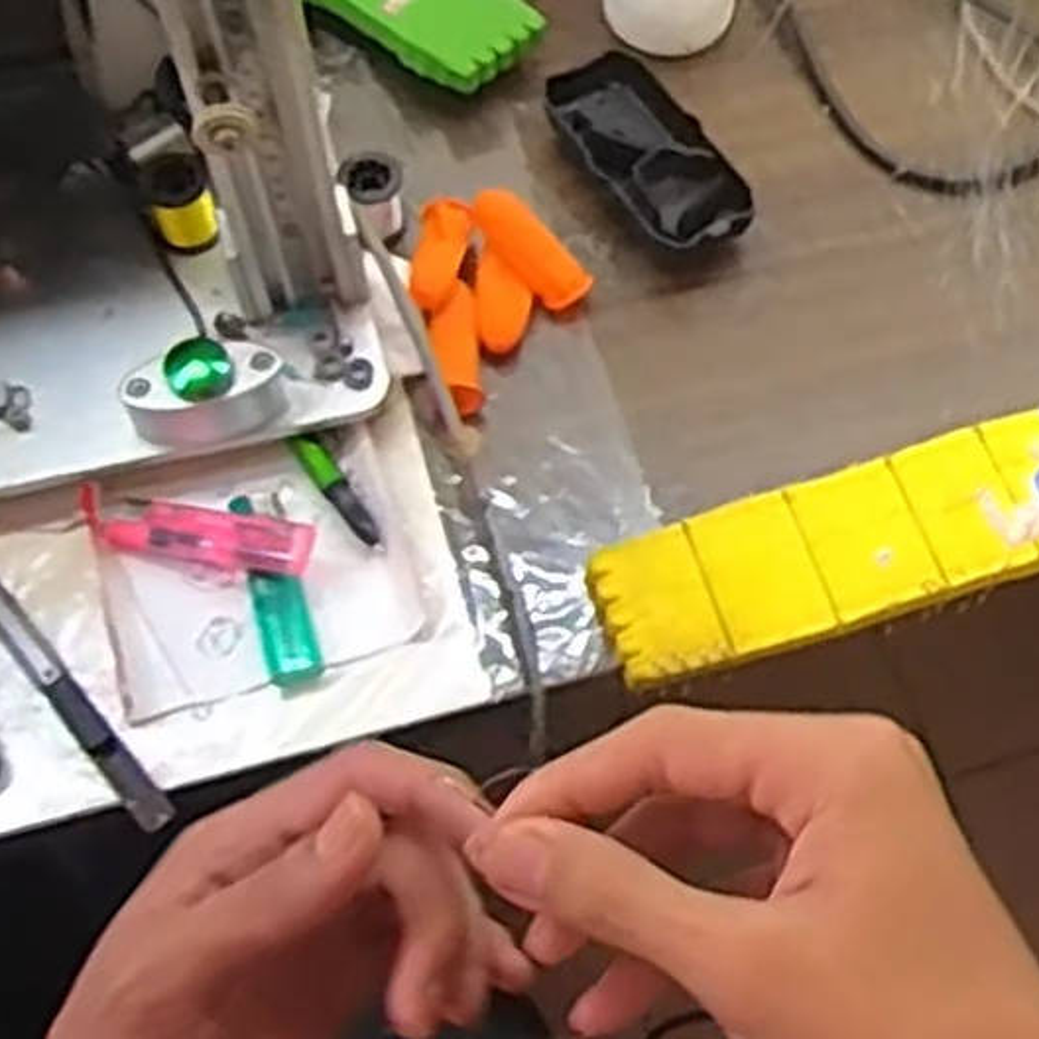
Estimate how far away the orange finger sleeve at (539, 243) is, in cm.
60.3
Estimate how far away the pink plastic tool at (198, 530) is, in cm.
53.7
